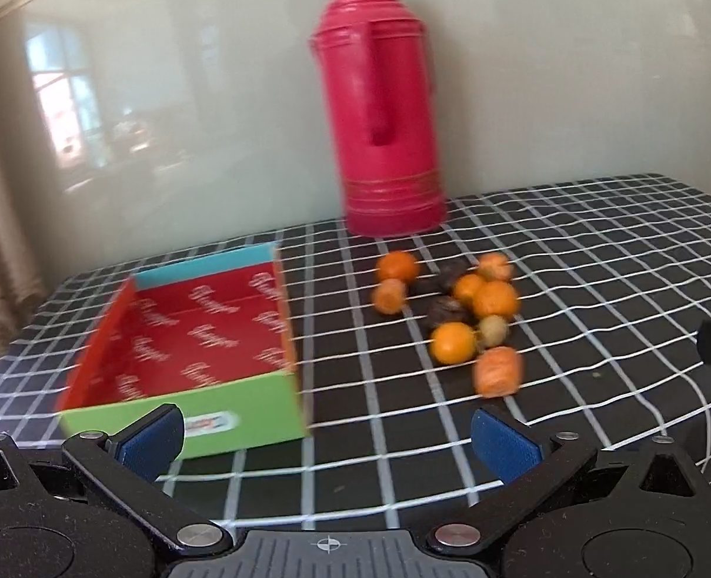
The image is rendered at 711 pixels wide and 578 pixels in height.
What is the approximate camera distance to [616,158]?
2.327 ft

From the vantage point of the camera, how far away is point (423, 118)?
534 millimetres

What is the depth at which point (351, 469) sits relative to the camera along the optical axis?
0.251 metres

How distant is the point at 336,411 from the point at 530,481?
235 millimetres

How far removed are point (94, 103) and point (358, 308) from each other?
56.3 cm

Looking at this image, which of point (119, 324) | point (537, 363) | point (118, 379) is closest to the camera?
point (537, 363)

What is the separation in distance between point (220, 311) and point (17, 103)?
588 millimetres

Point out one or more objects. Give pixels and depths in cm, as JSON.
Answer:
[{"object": "checked tablecloth", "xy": [593, 261], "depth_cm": 44.0}]

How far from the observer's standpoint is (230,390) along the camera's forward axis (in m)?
0.249

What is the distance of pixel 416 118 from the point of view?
529mm

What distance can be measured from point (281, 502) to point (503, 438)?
16.7 cm

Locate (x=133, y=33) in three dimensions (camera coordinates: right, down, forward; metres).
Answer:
(-0.348, -0.414, 0.550)

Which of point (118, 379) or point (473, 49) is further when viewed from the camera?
point (473, 49)

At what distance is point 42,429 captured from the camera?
30.1 centimetres

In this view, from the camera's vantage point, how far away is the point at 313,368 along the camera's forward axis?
1.149 feet

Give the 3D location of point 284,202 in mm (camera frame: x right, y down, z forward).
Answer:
(-114, -141, 694)

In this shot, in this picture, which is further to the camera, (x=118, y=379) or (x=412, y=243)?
(x=412, y=243)

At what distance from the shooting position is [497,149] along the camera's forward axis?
69.0cm
